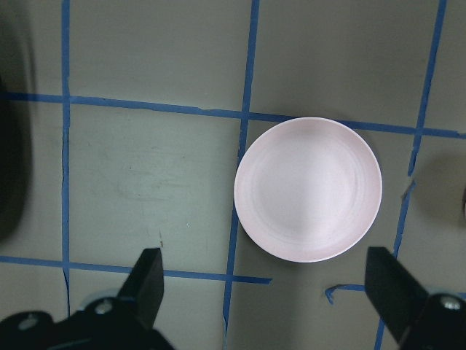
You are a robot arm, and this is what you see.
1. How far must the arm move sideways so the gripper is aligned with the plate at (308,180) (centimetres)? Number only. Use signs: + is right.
7.7
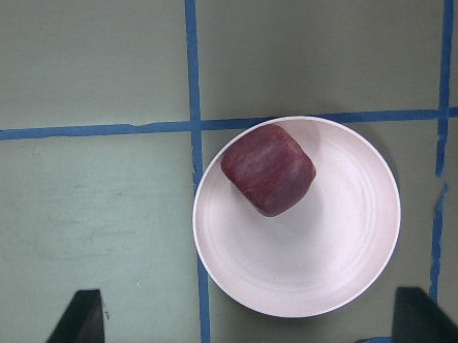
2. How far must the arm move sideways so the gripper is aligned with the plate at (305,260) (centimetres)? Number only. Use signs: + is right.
7.6
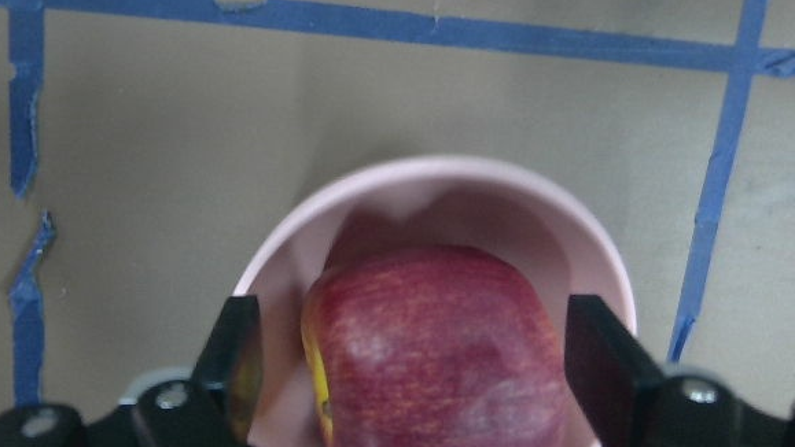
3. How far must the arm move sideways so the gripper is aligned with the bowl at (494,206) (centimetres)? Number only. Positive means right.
2.9
